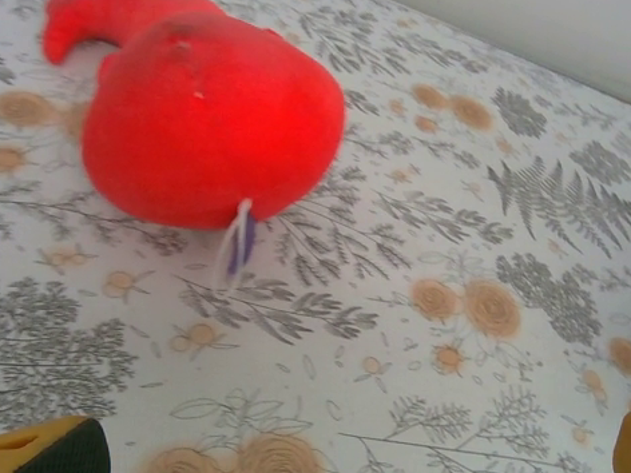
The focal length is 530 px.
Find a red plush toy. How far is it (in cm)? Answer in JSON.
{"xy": [213, 118], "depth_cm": 21.8}
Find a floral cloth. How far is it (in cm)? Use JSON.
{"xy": [421, 352], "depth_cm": 29.9}
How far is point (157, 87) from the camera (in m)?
0.219
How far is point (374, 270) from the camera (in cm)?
31.9
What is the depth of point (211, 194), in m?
0.230
